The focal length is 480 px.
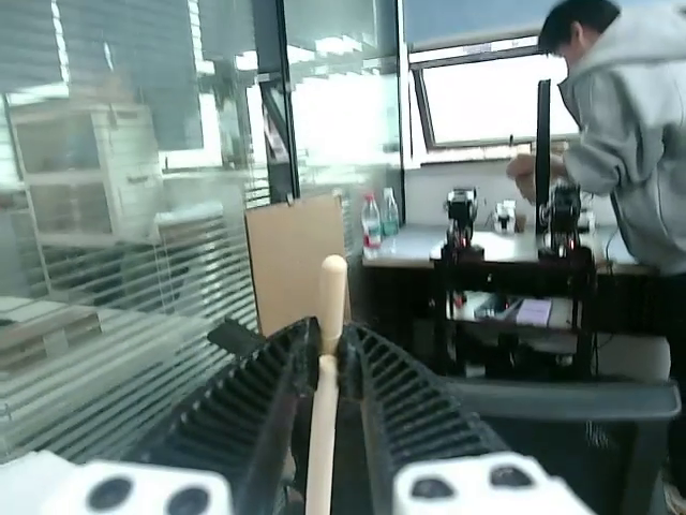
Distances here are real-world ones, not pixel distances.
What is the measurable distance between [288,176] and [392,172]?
69.6 cm

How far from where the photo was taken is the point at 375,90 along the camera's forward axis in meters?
1.63

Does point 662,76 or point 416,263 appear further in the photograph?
point 416,263

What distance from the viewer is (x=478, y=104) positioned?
1.92 meters

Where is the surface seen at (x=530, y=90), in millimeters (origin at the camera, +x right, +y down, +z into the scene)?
(677, -638, 1852)

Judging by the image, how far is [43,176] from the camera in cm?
70.4

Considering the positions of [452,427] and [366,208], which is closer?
[452,427]

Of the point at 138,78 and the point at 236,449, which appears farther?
the point at 138,78

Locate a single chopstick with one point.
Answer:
[331, 282]

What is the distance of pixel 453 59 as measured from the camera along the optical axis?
186.6 centimetres

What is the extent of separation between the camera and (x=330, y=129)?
138.6 centimetres

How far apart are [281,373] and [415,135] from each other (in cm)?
198.8

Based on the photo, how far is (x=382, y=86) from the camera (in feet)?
5.48

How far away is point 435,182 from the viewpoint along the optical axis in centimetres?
204.7

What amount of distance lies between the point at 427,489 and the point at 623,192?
1463 mm

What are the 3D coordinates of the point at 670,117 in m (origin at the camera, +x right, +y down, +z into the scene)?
(0.766, -0.338, 1.167)

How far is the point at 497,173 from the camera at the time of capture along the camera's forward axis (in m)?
1.96

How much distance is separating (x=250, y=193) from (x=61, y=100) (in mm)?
452
